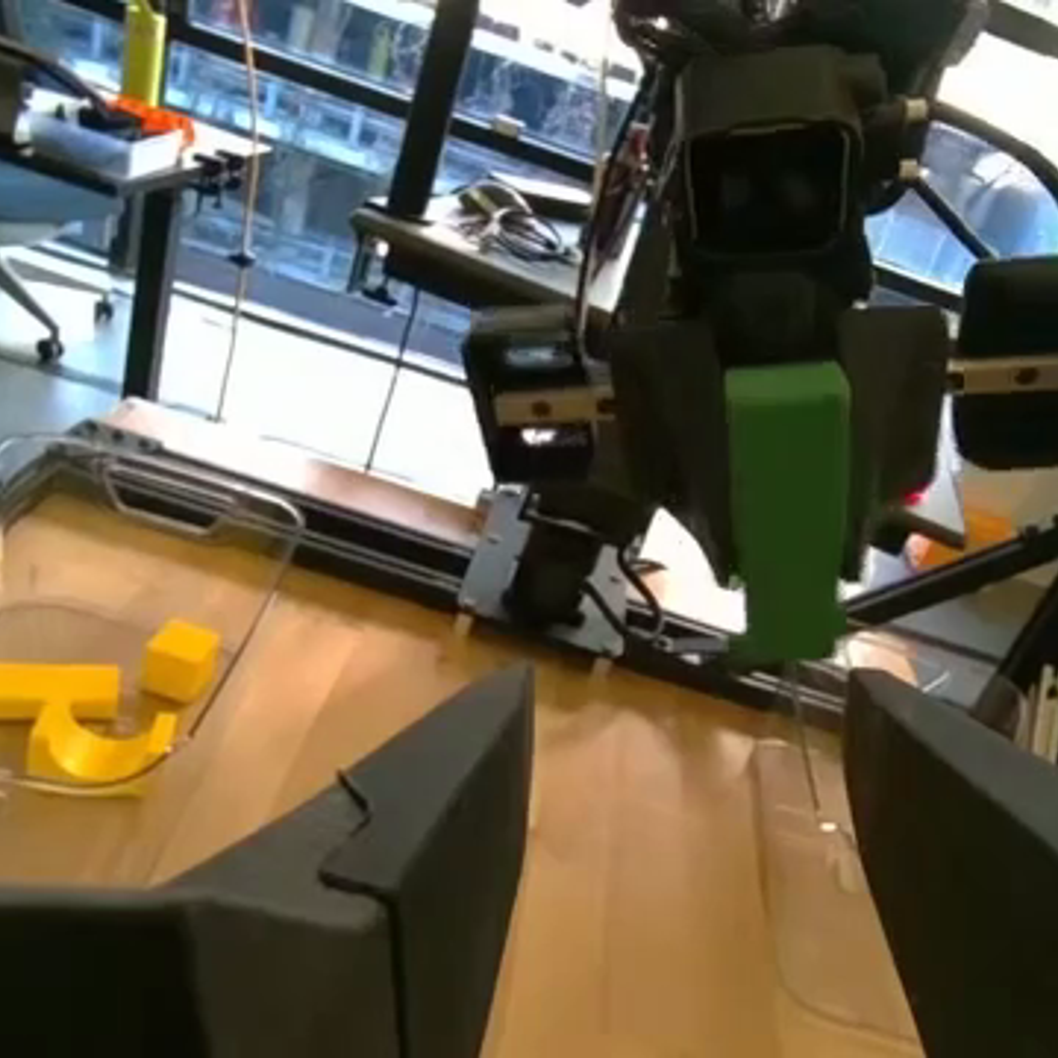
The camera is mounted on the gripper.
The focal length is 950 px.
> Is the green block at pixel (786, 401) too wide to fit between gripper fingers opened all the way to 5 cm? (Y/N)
N.
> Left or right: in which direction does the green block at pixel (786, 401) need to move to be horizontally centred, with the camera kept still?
Left.
